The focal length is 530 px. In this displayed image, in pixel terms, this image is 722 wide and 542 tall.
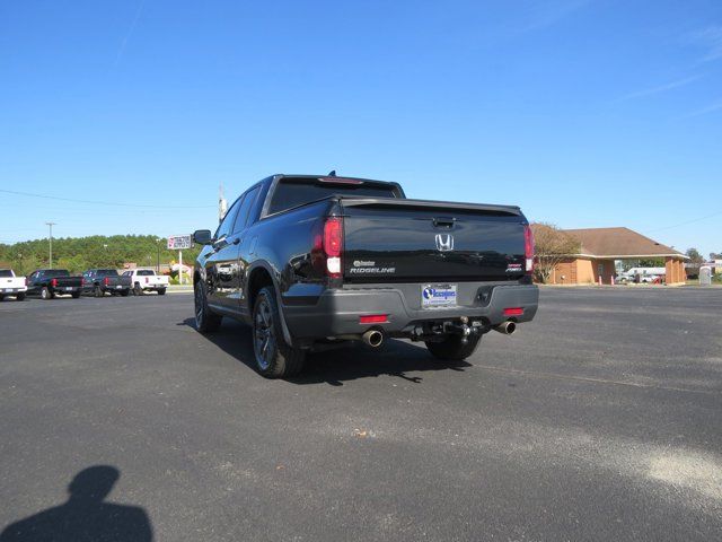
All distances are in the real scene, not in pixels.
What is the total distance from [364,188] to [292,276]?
2.33 meters

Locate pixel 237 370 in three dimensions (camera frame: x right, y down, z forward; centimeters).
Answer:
(-133, 107, 566)

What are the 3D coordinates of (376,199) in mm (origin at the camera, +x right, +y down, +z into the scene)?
(125, -588, 4320)

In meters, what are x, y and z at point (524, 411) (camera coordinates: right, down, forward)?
(1.28, 1.10, 4.13)

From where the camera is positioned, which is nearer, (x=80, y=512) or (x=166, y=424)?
(x=80, y=512)

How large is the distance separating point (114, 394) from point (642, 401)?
461 centimetres

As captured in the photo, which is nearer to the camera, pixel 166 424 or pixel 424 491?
pixel 424 491

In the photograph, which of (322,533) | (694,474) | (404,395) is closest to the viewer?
(322,533)

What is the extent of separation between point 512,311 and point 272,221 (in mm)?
2478

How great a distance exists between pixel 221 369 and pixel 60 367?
195cm

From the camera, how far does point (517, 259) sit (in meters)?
5.07

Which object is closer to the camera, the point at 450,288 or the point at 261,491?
the point at 261,491

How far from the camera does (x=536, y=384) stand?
16.4 feet

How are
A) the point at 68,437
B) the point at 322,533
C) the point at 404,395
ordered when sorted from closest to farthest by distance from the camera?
1. the point at 322,533
2. the point at 68,437
3. the point at 404,395

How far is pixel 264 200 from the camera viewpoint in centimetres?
605

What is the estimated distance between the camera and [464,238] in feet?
15.5

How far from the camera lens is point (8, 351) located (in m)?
7.29

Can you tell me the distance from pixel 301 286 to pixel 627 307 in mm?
12371

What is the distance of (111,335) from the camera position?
28.4 feet

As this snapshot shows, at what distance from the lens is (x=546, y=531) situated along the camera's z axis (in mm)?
2391

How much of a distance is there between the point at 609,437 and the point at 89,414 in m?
3.86

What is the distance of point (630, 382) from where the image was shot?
5.14 meters

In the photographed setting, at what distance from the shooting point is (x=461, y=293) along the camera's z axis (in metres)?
4.73
